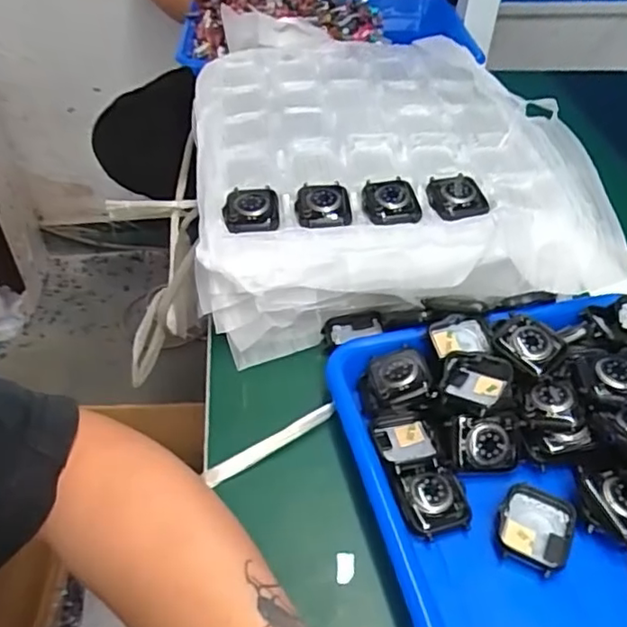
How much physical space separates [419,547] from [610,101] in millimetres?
814

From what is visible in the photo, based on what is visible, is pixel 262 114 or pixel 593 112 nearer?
pixel 262 114

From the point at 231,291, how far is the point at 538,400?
0.210m

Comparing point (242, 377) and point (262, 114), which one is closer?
point (242, 377)

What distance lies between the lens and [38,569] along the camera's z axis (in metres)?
0.928

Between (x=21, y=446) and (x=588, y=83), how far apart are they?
0.898 m

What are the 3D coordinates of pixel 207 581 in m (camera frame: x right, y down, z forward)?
(-0.044, 0.113, 0.255)

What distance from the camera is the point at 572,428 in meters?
0.358

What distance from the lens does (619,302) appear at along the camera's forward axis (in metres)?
0.433

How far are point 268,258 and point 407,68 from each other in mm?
284

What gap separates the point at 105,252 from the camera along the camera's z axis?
164.6 centimetres

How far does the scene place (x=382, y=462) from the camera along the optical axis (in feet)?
1.161

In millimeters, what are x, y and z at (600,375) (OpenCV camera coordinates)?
(172, 37, 364)

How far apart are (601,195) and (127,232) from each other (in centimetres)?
139.6

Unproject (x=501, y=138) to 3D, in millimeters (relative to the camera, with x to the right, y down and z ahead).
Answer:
(154, -144, 498)

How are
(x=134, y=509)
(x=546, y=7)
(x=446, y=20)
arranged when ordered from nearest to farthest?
(x=134, y=509) < (x=446, y=20) < (x=546, y=7)

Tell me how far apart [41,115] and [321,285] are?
1322 mm

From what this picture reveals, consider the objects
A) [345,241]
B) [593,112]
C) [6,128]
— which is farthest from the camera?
[6,128]

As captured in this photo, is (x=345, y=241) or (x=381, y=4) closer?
(x=345, y=241)

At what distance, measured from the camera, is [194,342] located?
1.435 metres

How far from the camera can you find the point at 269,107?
0.546 metres

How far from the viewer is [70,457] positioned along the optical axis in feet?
1.057

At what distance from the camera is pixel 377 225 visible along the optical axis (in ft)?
1.368
